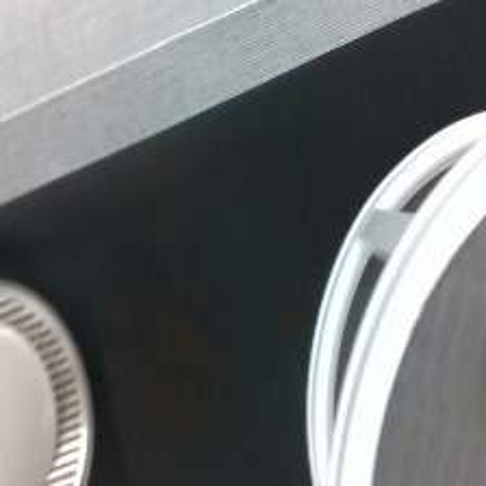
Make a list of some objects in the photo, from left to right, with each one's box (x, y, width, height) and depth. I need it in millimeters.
1. gray woven placemat: [0, 0, 438, 204]; 424 mm
2. white round rack: [308, 115, 178, 371]; 250 mm

